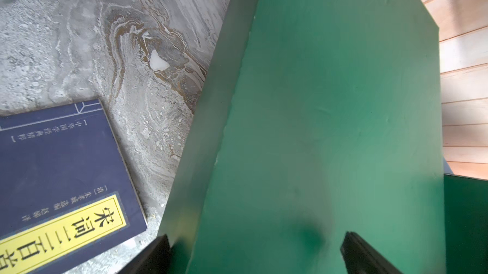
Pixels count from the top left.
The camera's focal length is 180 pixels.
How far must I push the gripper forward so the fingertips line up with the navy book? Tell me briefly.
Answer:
56 millimetres forward.
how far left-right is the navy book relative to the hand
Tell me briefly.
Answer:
165 millimetres to the left, approximately.
